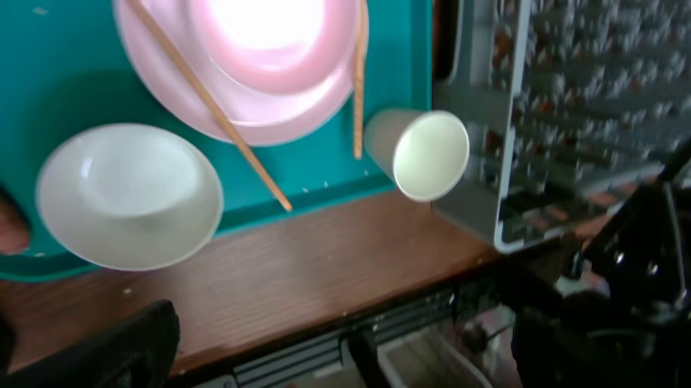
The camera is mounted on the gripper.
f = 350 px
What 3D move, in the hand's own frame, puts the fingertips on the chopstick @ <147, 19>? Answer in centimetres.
13.6cm left, 7.6cm up, 19.5cm forward.

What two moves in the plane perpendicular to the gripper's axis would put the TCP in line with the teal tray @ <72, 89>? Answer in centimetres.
20.2cm left, 3.0cm up.

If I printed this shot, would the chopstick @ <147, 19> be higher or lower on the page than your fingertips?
Higher.

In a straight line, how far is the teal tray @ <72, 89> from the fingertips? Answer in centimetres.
28.1cm.

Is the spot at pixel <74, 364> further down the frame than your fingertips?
Yes.

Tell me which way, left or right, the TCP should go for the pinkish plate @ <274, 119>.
Left.

